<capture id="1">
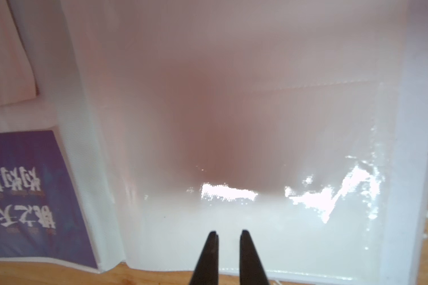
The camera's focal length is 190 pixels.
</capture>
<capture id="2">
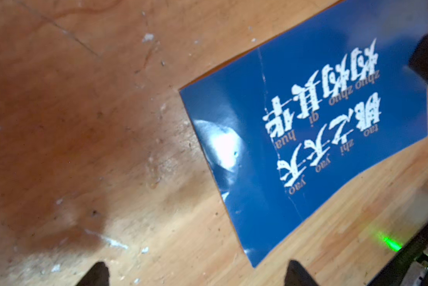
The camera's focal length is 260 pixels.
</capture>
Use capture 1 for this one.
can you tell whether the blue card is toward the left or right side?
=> left
